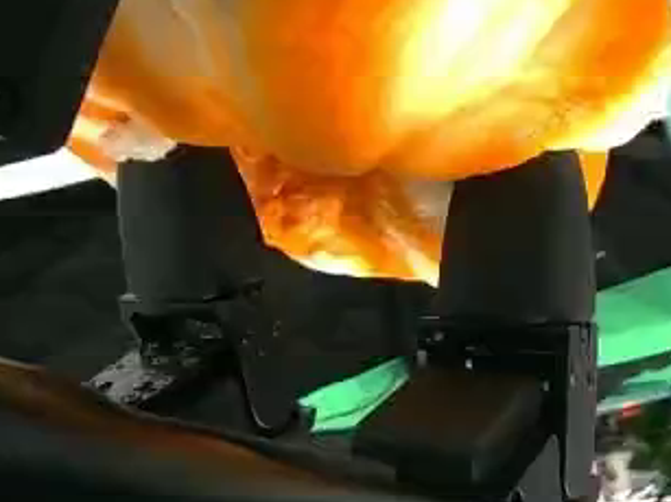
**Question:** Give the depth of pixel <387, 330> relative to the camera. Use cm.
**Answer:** Maybe 79.8 cm.

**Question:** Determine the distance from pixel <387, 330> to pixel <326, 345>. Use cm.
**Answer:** About 5.8 cm apart.

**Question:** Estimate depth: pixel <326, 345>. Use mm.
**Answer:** Maybe 791 mm.

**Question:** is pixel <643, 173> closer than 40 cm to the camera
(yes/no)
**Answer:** no

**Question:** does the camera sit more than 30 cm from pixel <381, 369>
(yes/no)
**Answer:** yes

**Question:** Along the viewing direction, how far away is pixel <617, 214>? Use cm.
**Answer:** It's 88.7 cm away.

